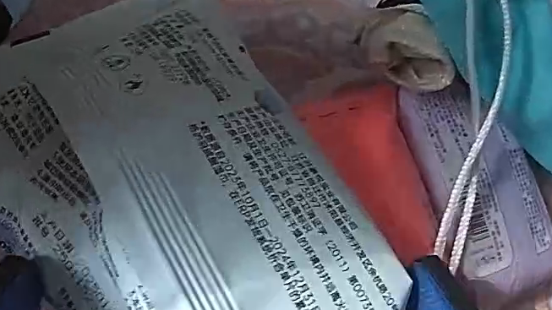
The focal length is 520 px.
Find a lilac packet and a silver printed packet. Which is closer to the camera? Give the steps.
Lilac packet: at (490, 200), depth ≈ 13.9 cm
Silver printed packet: at (203, 225), depth ≈ 10.3 cm
Compare the depths: 10.3 < 13.9
Answer: silver printed packet
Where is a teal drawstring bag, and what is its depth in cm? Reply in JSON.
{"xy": [490, 6], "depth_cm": 11.2}
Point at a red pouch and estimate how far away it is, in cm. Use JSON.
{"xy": [359, 149], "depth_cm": 14.1}
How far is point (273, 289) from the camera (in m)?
0.098
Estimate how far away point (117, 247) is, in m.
0.102
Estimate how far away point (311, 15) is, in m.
0.181
